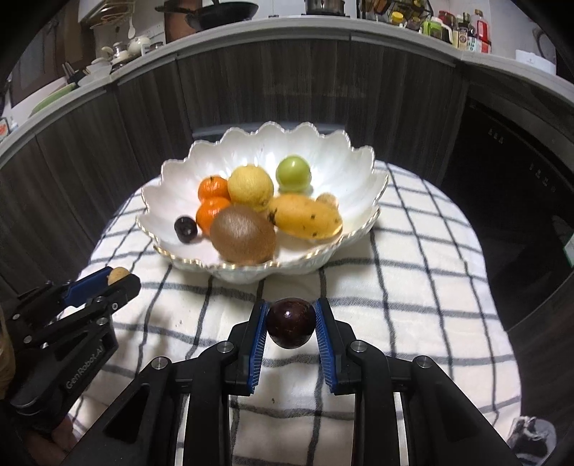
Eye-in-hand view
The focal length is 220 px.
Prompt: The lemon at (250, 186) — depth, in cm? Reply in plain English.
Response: The camera is separated from the lemon at (250, 186) by 23.7 cm.

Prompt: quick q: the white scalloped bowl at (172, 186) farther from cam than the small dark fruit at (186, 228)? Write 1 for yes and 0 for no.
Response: 1

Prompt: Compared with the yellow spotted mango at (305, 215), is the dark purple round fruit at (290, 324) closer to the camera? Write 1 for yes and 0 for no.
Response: 1

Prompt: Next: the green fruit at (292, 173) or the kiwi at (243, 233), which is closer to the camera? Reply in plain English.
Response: In the comparison between the green fruit at (292, 173) and the kiwi at (243, 233), the closer to the camera is the kiwi.

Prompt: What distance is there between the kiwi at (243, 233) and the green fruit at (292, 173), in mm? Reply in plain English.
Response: Going straight from the kiwi at (243, 233) to the green fruit at (292, 173) covers 119 mm.

